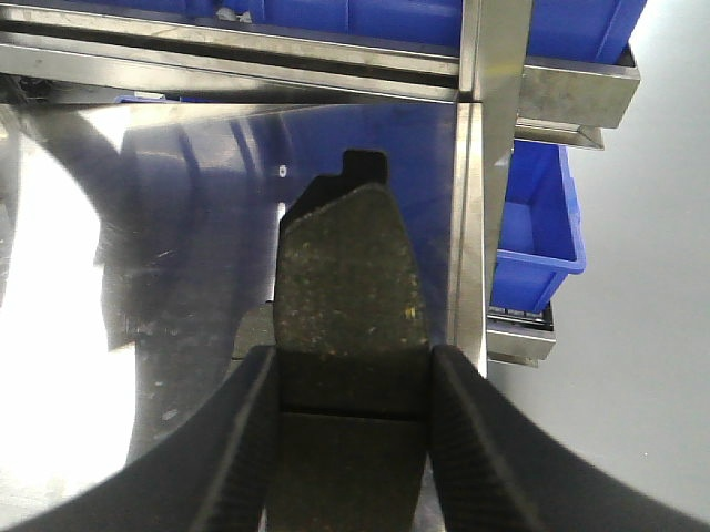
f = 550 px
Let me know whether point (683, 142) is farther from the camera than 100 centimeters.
Yes.
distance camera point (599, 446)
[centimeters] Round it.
114 centimeters.
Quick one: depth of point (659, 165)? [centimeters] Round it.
184 centimeters.
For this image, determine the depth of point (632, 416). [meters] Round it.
1.19 meters.
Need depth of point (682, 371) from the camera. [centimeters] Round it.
127 centimeters.
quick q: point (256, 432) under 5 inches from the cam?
Yes.
